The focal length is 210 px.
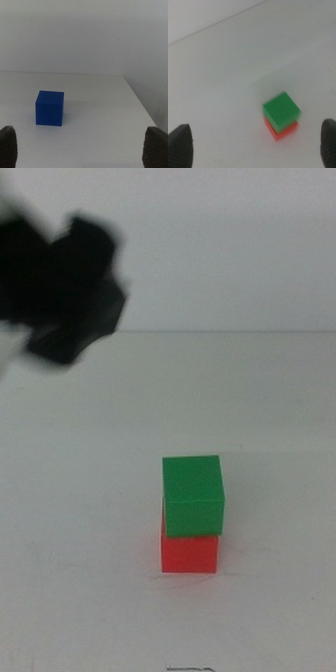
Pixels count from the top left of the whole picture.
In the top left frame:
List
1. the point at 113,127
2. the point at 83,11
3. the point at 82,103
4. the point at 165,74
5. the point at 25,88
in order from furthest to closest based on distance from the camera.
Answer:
the point at 165,74
the point at 83,11
the point at 25,88
the point at 82,103
the point at 113,127

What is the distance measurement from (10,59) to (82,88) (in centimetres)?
23.8

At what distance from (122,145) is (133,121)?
0.084 meters

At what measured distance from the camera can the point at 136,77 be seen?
2.300 ft

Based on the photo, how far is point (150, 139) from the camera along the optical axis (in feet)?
0.368

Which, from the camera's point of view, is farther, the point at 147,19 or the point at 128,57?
the point at 128,57

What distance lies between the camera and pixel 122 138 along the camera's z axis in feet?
1.342

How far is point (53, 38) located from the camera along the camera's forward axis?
615 mm

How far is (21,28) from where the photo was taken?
0.594 metres

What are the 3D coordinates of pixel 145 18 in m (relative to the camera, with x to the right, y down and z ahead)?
(0.177, -0.187, 0.620)

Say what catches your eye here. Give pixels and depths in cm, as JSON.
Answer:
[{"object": "blue cube", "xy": [49, 108], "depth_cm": 39.2}]

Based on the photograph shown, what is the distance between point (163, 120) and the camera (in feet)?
2.291

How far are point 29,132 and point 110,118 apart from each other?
0.176m

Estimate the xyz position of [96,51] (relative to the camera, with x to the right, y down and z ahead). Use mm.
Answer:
(39, -100, 647)

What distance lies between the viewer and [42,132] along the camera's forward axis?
391 mm

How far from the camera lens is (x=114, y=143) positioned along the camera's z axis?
1.290ft

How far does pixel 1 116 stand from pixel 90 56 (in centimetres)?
33.4

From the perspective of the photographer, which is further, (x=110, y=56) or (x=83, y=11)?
(x=110, y=56)
